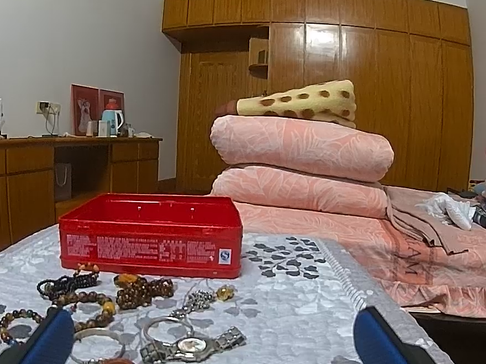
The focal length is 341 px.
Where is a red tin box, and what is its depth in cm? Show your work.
Location: (152, 242)
Endpoints: (59, 232), (243, 238)
Size in the image = √((243 − 59)² + (238 − 232)²) = 184 px
Real size ≈ 24.0 cm
Distance from the camera = focal length × real size ÷ size in the image = 341 × 24.0 ÷ 184 = 44.5 cm
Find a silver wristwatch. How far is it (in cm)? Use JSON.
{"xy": [192, 344], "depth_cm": 27.5}
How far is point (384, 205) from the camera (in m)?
1.058
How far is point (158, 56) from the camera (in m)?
3.686
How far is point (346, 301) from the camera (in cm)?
37.3
